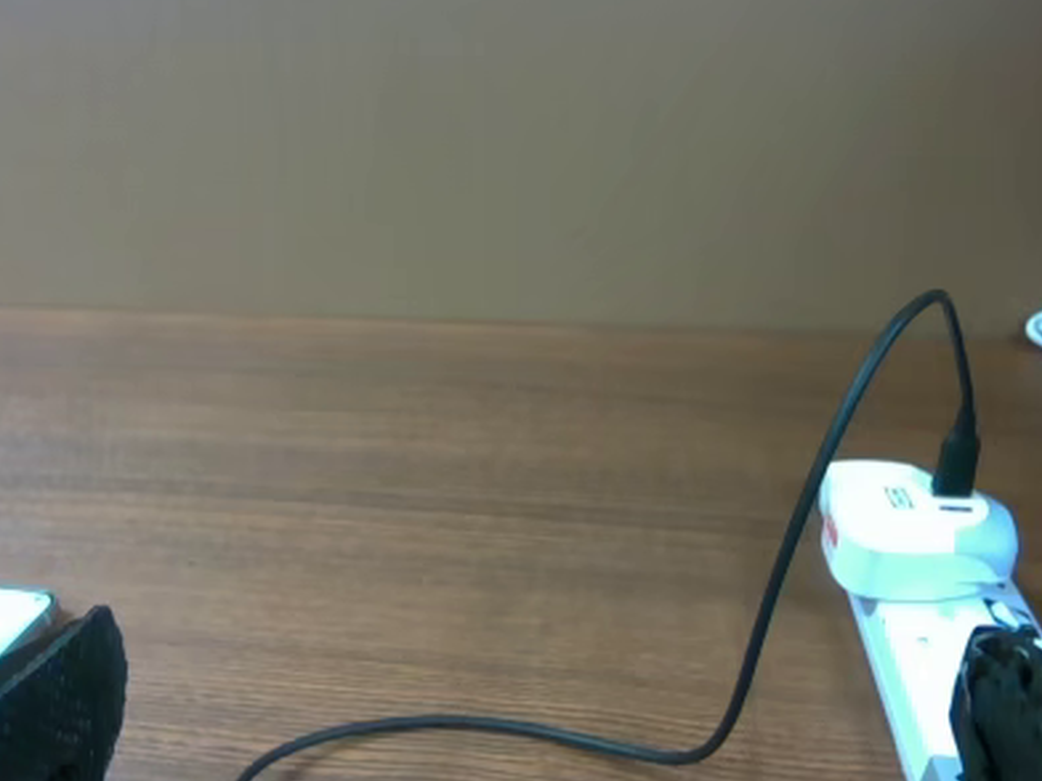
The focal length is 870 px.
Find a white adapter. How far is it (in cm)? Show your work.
Pixel: (918, 548)
Endpoints: (870, 656), (1025, 600)
Apparent size = √((1025 - 870)² + (656 - 600)²) = 165 px
Physical size ≈ 6.6 cm
Depth = focal length · physical size / apparent size = 870 · 6.6 / 165 = 34.8 cm
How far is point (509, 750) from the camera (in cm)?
30.5
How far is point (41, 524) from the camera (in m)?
0.420
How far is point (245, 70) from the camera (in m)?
0.580
